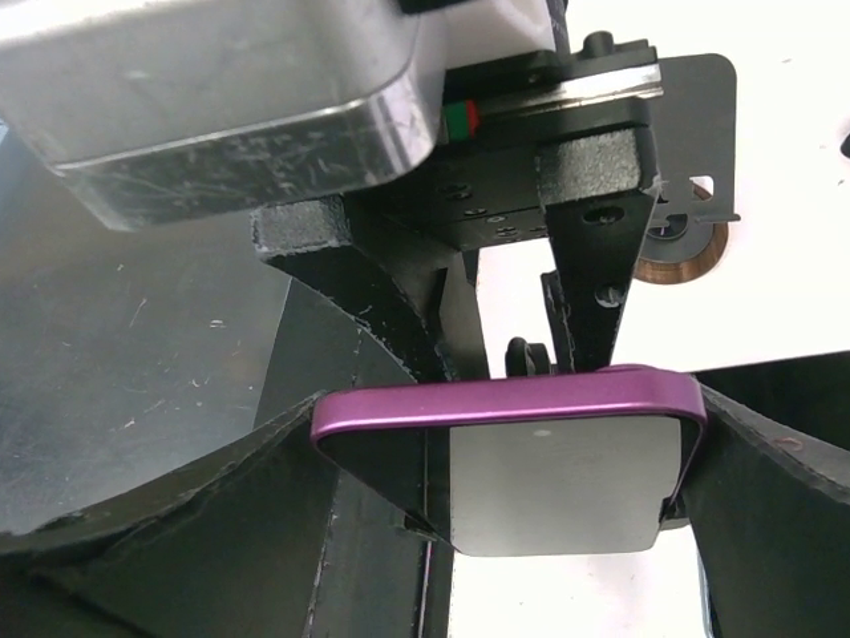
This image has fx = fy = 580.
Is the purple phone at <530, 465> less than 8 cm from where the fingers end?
yes
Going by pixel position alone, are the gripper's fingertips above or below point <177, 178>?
below
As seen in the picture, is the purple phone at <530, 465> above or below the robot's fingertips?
below
